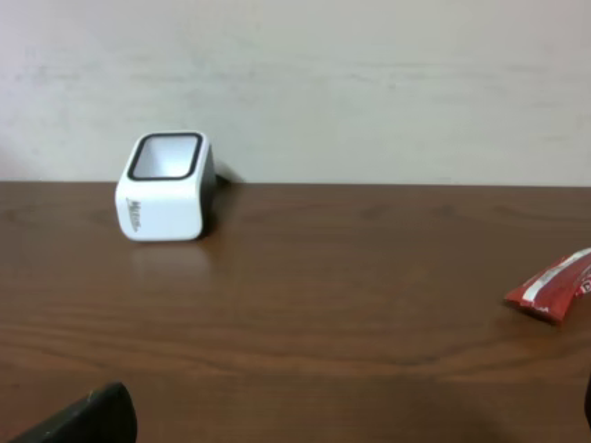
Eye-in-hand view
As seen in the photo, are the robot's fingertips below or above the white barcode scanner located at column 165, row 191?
Below.

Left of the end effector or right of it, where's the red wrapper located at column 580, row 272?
Right.

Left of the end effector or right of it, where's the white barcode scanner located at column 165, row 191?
Left.

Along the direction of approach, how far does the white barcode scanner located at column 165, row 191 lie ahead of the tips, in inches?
14.4 inches.

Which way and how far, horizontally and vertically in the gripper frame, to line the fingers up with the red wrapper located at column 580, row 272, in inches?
Right: 7.8 inches, then down: 4.2 inches.

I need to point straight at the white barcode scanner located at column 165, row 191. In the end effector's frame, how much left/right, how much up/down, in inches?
Left: 7.4 inches, then down: 2.6 inches.

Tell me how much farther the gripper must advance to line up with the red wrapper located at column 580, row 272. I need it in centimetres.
27.0 centimetres.

